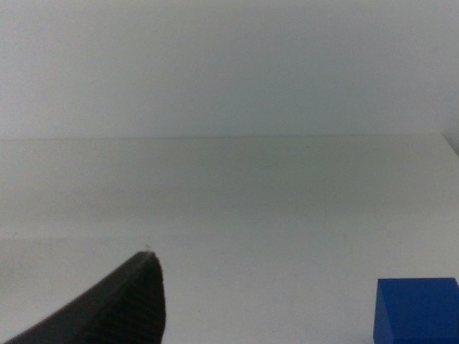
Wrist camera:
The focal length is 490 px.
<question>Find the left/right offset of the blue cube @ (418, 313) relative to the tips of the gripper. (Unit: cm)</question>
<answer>It's 6.9cm right.</answer>
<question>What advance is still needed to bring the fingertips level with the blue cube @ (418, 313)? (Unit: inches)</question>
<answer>5.3in or so.</answer>
